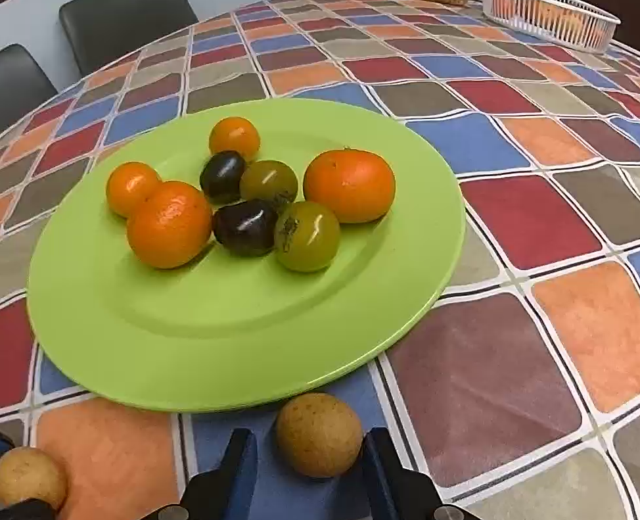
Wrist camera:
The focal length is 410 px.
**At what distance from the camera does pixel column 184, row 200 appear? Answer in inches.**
6.5 in

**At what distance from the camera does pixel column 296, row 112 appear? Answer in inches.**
10.1 in

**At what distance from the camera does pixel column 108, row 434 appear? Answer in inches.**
5.1 in

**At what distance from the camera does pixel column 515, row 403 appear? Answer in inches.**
5.1 in

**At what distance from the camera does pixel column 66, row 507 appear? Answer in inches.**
4.3 in

